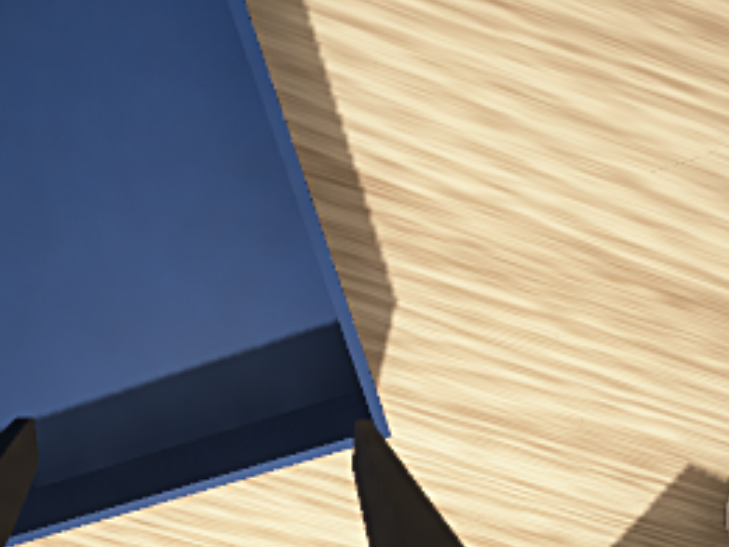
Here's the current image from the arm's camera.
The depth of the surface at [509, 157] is 0.245 meters.
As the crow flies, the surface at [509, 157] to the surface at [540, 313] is 0.062 meters.
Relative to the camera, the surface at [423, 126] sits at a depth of 0.236 meters.
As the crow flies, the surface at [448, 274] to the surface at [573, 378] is 0.069 meters.
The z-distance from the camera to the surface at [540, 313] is 0.267 meters.
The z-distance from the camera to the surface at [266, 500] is 0.279 meters.
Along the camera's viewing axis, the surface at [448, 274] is 0.256 meters out.
